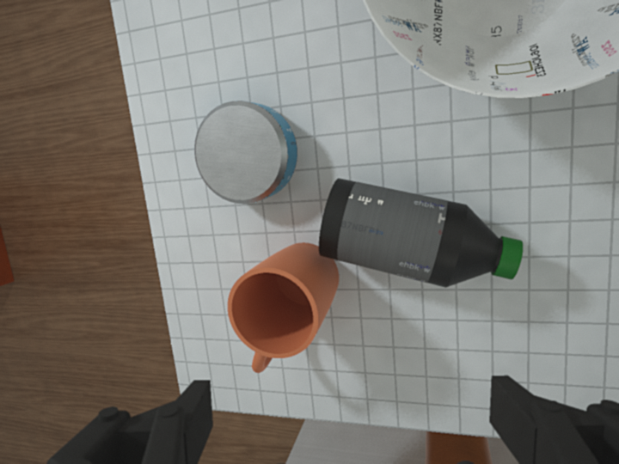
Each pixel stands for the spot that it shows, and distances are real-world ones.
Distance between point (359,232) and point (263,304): 11.7 centimeters
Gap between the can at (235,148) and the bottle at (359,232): 4.4 centimeters
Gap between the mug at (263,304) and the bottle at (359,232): 0.6 centimeters
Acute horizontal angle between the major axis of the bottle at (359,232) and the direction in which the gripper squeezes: 11 deg
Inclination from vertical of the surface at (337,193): 42 deg
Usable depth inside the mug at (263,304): 8.6 centimeters
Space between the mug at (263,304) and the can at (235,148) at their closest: 4.6 centimeters
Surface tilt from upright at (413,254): 81 deg
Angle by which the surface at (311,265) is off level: 88 deg
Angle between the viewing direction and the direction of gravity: 21 deg
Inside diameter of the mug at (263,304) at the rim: 6.4 centimeters
